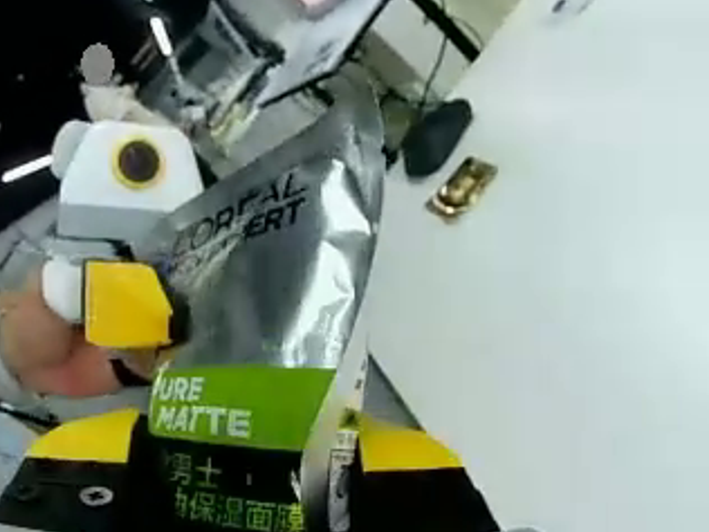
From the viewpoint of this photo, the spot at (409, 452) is 98 mm away.
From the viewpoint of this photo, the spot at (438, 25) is 809 mm away.
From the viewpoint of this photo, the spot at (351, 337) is 91 mm away.
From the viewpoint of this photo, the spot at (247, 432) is 86 mm away.
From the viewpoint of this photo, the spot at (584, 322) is 236 mm away.
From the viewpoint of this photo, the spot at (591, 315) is 235 mm away.
